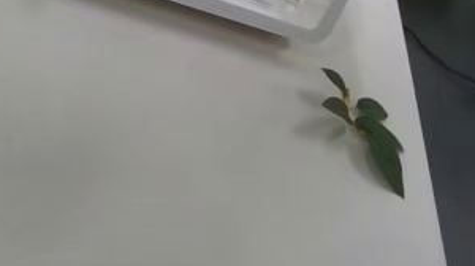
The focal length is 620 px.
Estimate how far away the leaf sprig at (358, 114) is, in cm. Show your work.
Physical span ≈ 13.9 cm
Edge pixels: (323, 71), (401, 165)
Span in the image = sqrt((401 - 323)^2 + (165 - 71)^2) = 122 px
Depth = focal length * physical span / span in the image = 620 * 13.9 / 122 = 70.6 cm
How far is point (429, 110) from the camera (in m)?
2.081
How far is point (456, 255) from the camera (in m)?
1.671
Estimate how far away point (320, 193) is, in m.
0.589
